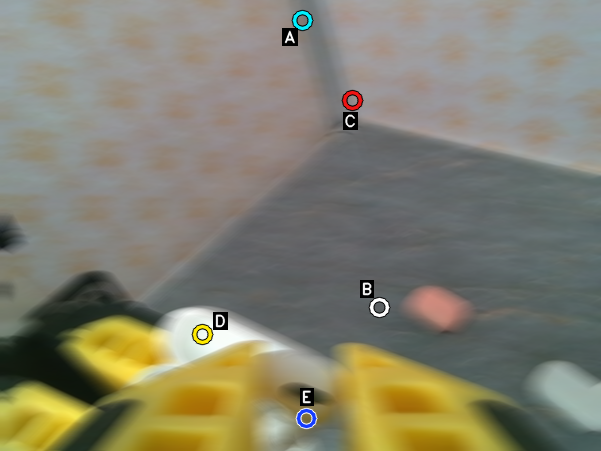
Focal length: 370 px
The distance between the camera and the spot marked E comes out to 0.08 meters.
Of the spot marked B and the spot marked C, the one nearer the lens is the spot marked B.
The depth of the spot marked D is 0.12 meters.
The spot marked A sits 0.74 meters from the camera.
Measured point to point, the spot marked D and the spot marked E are 0.05 meters apart.
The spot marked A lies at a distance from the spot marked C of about 0.20 meters.
